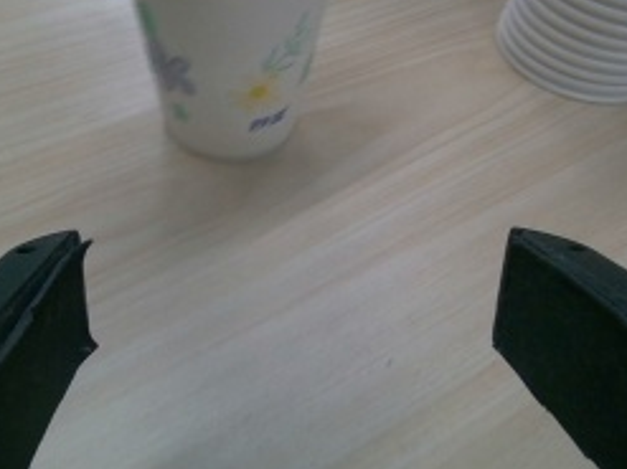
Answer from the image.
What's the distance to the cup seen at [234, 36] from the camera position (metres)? That's 0.159 metres.
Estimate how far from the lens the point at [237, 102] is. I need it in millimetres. It's 183 millimetres away.
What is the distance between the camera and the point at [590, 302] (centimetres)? It's roughly 7.9 centimetres from the lens.
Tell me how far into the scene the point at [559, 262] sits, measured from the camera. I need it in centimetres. Depth: 8.7 centimetres.
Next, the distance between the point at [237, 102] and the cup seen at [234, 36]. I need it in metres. About 0.027 metres apart.
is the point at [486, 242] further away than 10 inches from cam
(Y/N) N
